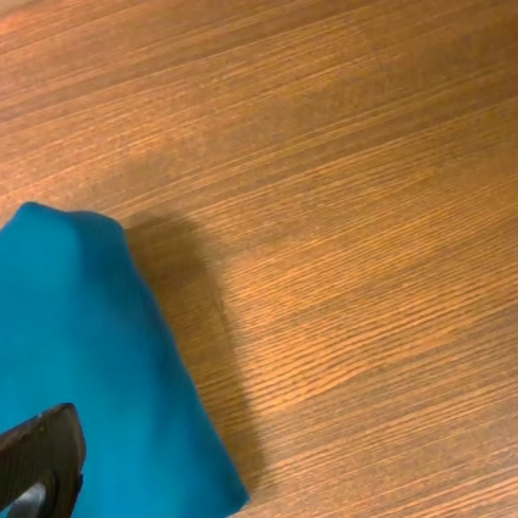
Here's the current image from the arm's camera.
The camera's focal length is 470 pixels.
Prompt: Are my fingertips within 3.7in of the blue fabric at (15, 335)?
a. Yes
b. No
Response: b.

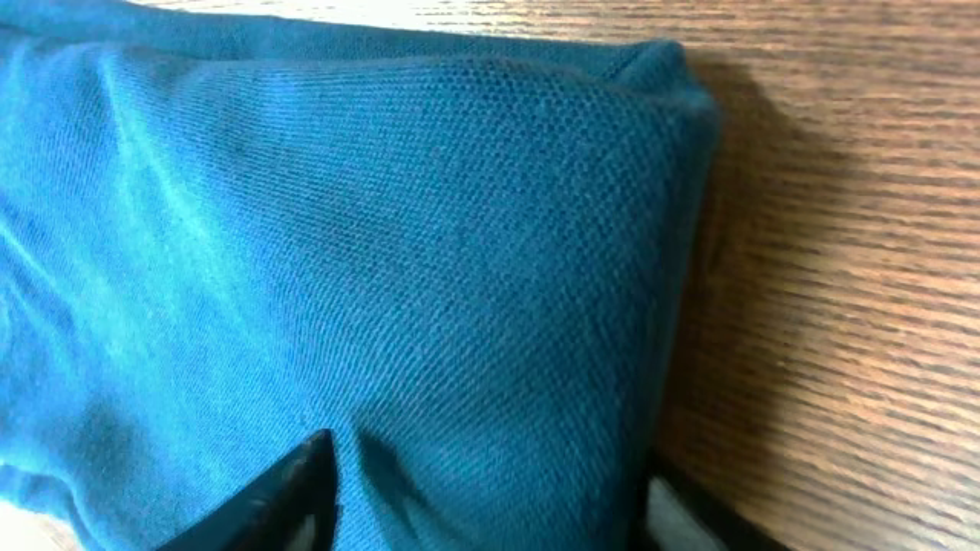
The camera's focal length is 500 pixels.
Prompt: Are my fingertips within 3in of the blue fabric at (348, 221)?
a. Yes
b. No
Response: a.

